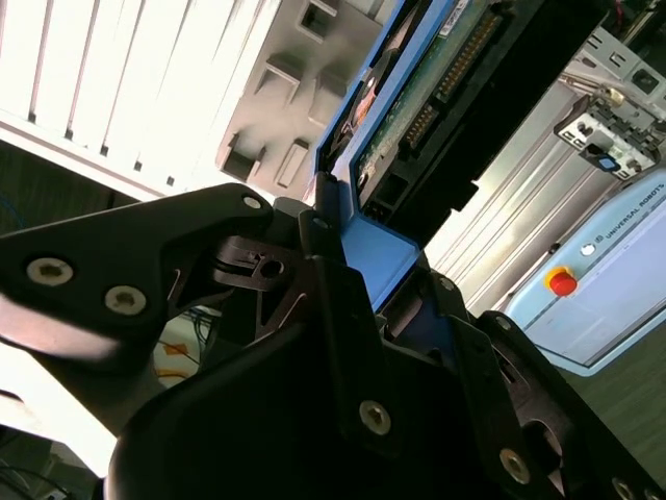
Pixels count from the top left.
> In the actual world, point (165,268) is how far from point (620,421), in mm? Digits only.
2646
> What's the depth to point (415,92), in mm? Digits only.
135
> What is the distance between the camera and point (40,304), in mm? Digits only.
62
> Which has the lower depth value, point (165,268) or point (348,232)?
point (165,268)
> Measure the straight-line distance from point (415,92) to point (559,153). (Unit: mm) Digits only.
426
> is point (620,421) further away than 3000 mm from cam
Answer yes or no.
No
